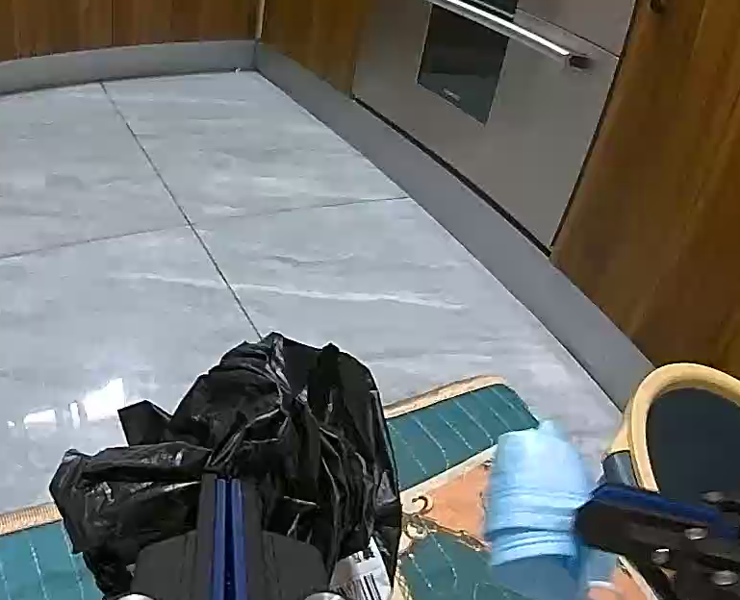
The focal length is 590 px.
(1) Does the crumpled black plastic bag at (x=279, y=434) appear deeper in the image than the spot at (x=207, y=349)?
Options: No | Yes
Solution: No
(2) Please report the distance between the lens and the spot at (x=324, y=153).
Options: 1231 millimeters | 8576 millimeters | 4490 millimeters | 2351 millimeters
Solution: 1231 millimeters
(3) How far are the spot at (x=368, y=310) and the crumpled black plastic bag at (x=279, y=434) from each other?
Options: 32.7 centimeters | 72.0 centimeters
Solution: 72.0 centimeters
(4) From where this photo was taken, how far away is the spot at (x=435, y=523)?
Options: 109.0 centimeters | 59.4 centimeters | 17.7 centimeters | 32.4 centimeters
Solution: 32.4 centimeters
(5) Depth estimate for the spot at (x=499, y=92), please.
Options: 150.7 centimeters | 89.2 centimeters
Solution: 89.2 centimeters
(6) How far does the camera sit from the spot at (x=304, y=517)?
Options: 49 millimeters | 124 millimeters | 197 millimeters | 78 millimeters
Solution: 124 millimeters
